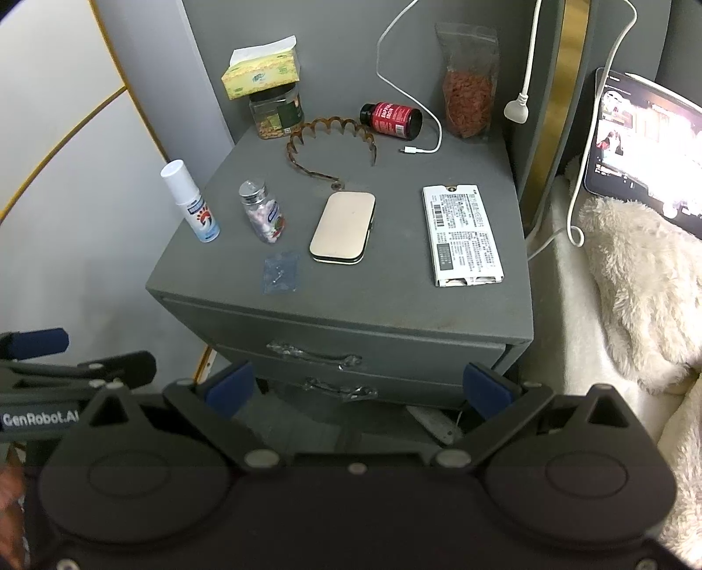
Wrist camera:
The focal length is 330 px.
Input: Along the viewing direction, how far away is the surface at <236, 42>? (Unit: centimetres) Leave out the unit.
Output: 44.7
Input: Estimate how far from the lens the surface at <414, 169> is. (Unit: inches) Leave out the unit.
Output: 17.2
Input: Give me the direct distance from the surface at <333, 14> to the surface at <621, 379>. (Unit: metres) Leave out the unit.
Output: 0.645
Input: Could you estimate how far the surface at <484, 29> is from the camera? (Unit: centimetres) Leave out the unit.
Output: 30.7
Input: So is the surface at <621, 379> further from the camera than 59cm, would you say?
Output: No.
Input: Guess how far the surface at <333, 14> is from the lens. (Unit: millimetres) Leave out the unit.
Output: 391
